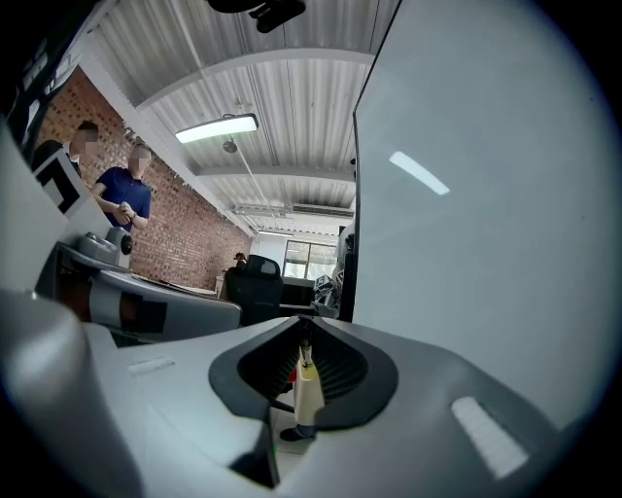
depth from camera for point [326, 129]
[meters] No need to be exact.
1.61
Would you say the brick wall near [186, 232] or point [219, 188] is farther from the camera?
point [219, 188]
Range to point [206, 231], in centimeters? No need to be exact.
298
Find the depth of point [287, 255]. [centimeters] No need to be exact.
442
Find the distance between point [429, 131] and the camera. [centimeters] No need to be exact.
12
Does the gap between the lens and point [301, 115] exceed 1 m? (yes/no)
yes
